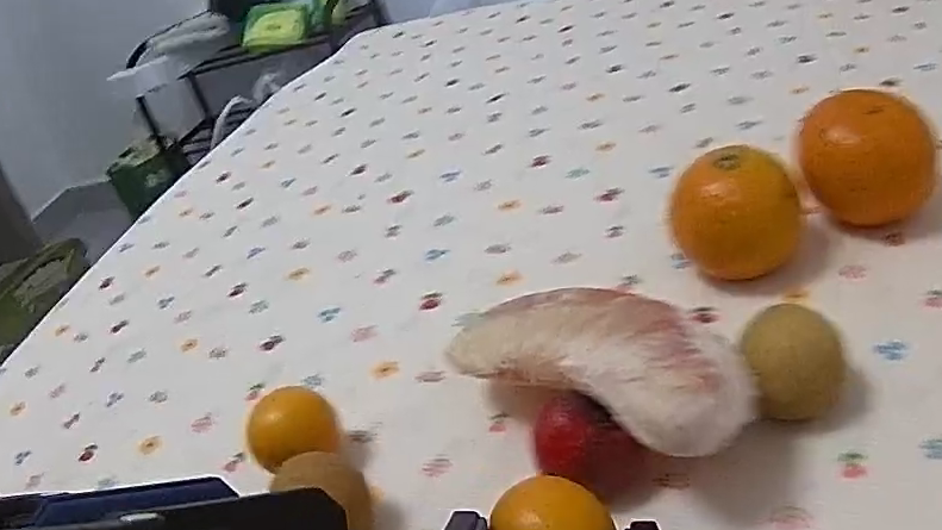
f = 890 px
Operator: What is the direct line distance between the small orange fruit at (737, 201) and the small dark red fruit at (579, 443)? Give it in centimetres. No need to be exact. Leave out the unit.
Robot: 9
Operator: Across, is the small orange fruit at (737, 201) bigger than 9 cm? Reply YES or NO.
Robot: NO
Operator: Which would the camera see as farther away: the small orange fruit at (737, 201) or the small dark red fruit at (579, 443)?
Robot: small orange fruit
